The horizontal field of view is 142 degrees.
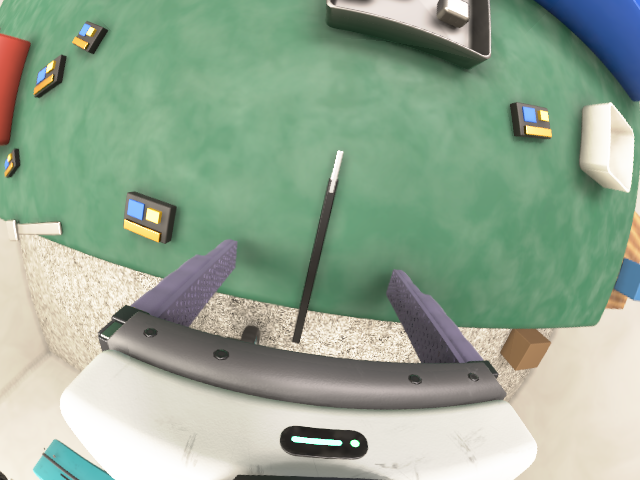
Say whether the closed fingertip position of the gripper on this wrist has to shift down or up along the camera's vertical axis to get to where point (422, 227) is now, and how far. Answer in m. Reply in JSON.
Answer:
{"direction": "up", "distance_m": 0.035}

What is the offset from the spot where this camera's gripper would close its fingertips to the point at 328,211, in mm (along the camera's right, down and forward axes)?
(12, -46, -2)

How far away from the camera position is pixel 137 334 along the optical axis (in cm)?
6.0

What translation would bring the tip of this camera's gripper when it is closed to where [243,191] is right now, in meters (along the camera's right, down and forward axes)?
(-0.059, -0.064, -0.002)

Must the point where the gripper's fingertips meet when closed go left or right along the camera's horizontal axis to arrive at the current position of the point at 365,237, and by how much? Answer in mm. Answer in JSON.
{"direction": "right", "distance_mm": 43}

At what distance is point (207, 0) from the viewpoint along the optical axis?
0.154 m

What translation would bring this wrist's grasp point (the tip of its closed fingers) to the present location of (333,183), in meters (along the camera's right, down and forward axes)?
(0.016, -0.068, -0.007)

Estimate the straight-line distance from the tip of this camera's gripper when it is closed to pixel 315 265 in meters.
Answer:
0.011

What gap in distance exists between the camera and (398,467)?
0.037 m

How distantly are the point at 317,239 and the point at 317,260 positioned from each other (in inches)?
0.72

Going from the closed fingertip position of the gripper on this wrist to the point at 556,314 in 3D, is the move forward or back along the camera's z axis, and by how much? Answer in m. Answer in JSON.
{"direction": "forward", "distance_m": 0.042}

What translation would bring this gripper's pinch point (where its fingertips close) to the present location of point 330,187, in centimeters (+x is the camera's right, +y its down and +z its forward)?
(1.3, -6.5, -0.7)

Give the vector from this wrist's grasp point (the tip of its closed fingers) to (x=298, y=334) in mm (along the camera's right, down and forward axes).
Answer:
(-16, 67, 29)

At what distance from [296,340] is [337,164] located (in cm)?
16.7

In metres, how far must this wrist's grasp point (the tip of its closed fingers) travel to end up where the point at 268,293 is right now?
0.054

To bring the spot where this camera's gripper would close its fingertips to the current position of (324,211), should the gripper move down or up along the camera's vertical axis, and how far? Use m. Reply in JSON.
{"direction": "up", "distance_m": 0.046}

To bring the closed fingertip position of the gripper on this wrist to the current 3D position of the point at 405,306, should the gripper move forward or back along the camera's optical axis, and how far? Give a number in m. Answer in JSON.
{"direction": "back", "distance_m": 0.041}

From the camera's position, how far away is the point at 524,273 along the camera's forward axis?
0.751 feet

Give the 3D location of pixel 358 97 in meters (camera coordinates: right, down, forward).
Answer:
(0.031, -0.116, 0.186)
